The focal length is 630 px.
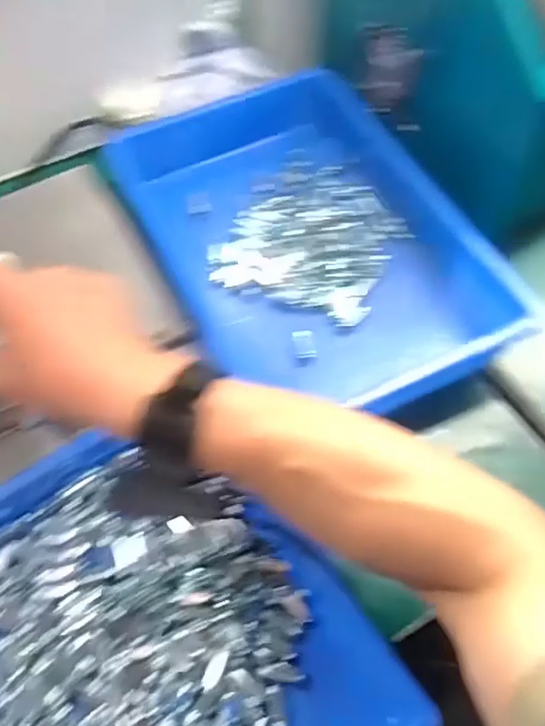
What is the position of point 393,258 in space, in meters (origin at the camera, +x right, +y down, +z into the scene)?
(0.114, -0.098, 0.587)

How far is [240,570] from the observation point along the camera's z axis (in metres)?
0.433

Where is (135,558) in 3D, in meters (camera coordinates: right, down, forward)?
(-0.099, 0.141, 0.455)

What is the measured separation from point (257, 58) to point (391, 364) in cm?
39.3

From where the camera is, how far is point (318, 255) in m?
0.593

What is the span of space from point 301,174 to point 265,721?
494mm

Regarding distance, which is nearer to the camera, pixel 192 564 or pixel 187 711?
pixel 187 711

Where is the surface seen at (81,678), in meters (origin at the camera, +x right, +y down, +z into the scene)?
(-0.121, 0.199, 0.398)

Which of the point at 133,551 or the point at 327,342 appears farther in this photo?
the point at 327,342

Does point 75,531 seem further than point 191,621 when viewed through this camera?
Yes

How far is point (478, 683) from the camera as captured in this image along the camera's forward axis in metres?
0.291

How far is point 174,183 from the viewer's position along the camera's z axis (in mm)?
625

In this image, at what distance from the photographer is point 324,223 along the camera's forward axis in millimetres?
610

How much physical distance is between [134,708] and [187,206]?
435mm

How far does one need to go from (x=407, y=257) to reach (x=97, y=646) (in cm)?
41.0

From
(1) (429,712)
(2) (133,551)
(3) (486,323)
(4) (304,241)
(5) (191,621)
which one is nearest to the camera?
(1) (429,712)

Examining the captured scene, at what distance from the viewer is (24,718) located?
1.283 ft

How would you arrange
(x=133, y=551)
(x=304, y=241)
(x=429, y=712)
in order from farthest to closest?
(x=304, y=241)
(x=133, y=551)
(x=429, y=712)

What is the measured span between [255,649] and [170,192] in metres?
0.423

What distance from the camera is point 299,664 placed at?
0.414m

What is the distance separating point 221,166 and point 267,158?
4.9 centimetres

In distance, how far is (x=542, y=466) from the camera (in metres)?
0.497

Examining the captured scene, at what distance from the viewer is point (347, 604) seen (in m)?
0.415
